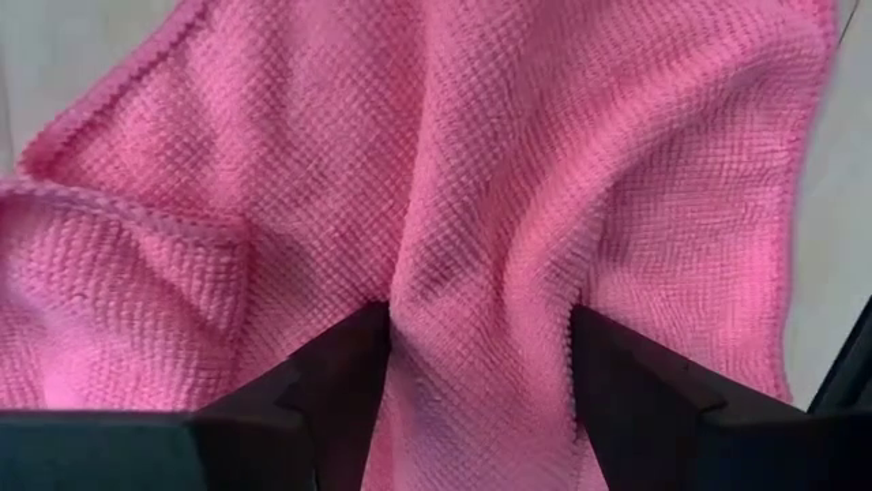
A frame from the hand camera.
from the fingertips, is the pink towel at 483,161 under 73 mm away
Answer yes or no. Yes.
